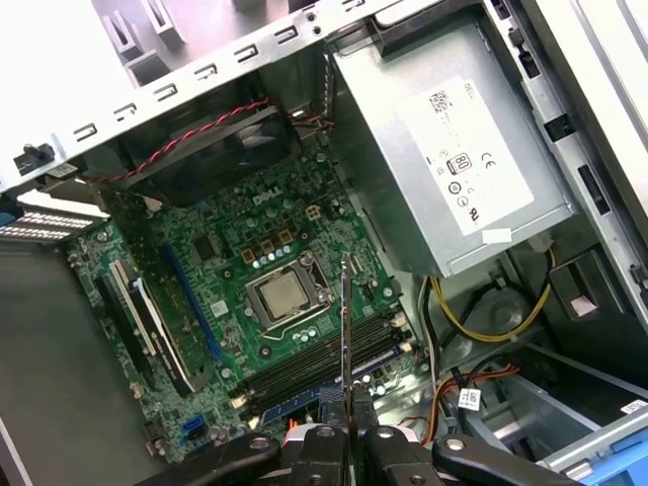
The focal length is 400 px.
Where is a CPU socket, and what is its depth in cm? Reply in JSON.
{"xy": [291, 294], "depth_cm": 34.4}
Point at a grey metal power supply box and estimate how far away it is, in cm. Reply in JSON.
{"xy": [451, 164], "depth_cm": 21.2}
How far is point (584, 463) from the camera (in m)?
0.202
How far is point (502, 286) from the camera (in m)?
0.357
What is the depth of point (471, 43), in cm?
21.4
